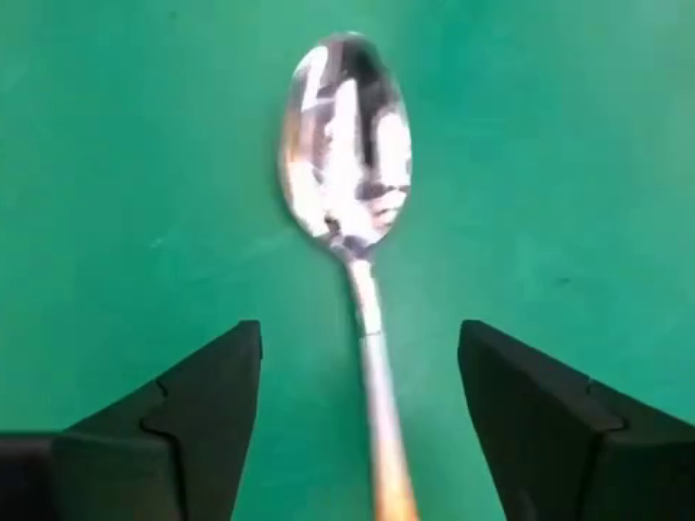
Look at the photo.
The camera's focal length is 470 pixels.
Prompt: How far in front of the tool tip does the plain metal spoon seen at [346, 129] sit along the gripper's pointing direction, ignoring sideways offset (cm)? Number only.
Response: 5.0

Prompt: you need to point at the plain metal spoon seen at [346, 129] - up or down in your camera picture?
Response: up

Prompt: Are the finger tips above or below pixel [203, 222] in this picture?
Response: below

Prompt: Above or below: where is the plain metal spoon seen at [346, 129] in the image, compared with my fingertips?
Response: above

